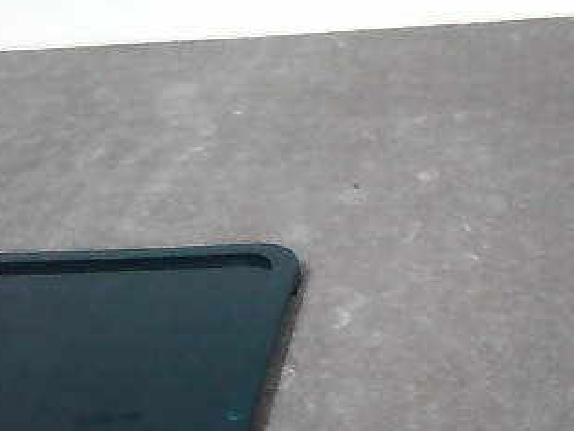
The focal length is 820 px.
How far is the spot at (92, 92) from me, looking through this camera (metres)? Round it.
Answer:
0.65
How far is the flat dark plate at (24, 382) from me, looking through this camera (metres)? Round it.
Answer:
0.34
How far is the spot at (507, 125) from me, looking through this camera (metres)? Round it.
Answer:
0.50
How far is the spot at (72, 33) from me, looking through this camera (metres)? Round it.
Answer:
0.76
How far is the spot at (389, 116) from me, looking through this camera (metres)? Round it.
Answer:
0.54
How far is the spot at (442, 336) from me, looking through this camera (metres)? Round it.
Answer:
0.33
